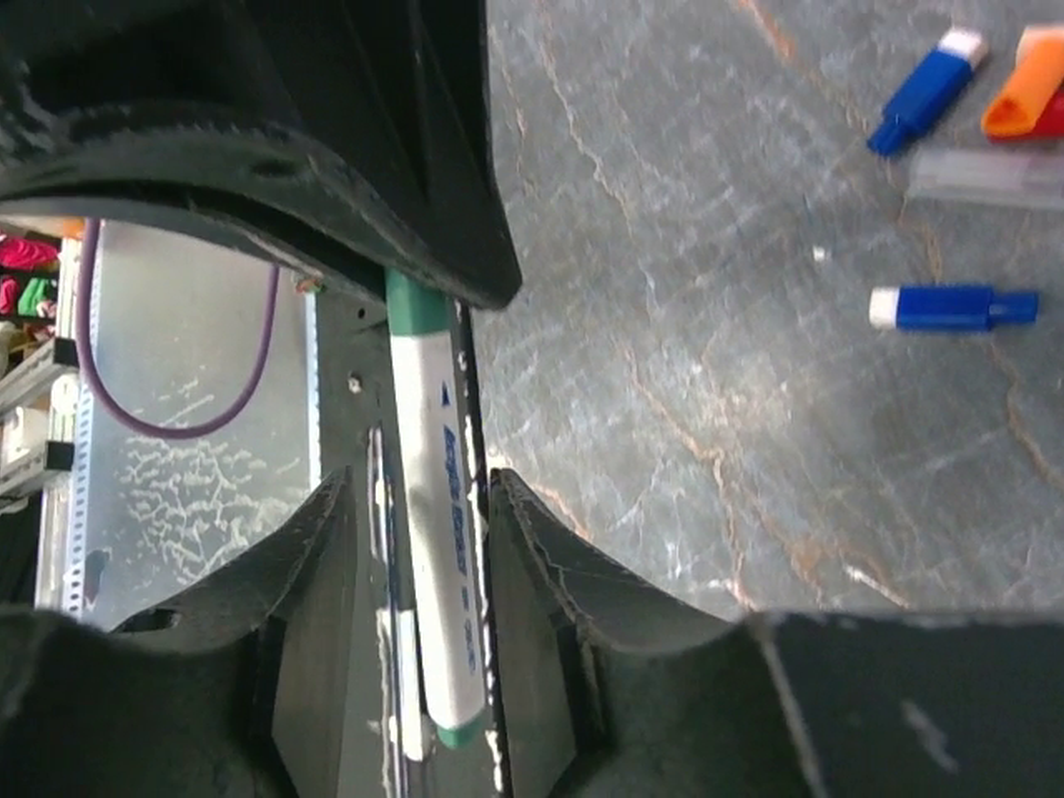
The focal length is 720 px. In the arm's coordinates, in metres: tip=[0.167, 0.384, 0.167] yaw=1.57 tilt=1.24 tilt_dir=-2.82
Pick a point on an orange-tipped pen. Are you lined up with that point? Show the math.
Orange-tipped pen: pixel (1034, 82)
Spot straight below the gripper: (424, 482)
Offset right in the picture ≈ 0.109 m
Offset up in the picture ≈ 0.117 m
Picture right, in the arm's axes = (cos(yaw), sin(yaw)) = (cos(1.57), sin(1.57)) = (0.001, 1.000)
Picture up, in the arm's axes = (-sin(yaw), cos(yaw)) = (-1.000, 0.001)
Move = offset right * picture right + offset up * picture up = 0.109 * (0.001, 1.000) + 0.117 * (-1.000, 0.001) = (-0.117, 0.109) m
Target = tip + move = (0.167, 0.384) + (-0.117, 0.109) = (0.050, 0.493) m
Length of the move = sqrt((-0.117)^2 + 0.109^2) = 0.160 m
Lined up (within 0.02 m)? 0.160 >= 0.02, so no
